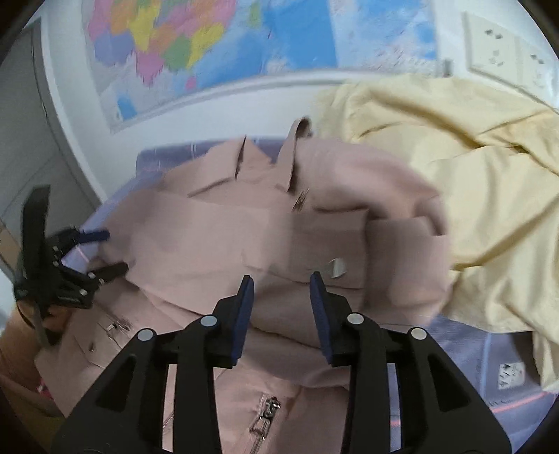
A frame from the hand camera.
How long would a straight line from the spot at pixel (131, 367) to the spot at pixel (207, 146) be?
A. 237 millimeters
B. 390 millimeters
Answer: B
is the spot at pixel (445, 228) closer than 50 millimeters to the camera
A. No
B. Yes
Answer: A
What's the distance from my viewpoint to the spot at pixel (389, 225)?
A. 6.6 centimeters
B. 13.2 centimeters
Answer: B
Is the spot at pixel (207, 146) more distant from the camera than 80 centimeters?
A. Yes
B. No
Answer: B
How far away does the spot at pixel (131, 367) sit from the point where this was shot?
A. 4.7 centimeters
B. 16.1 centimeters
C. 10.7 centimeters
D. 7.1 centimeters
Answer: A
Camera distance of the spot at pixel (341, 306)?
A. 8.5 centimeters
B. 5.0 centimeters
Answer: A
